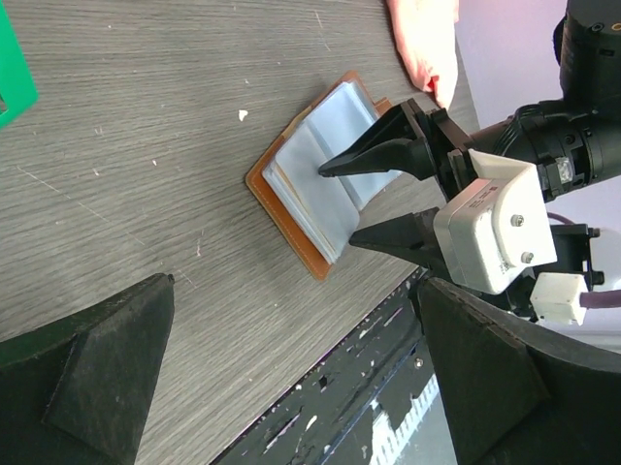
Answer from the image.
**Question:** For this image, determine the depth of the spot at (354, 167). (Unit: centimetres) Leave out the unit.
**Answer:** 28.9

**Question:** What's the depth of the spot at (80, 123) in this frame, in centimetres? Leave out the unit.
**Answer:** 21.1

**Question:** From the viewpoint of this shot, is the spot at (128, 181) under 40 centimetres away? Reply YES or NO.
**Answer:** YES.

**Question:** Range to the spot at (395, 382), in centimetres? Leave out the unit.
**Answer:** 38.6

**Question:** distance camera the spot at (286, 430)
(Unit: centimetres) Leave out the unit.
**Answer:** 28.5

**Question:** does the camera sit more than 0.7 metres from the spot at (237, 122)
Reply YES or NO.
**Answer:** NO.

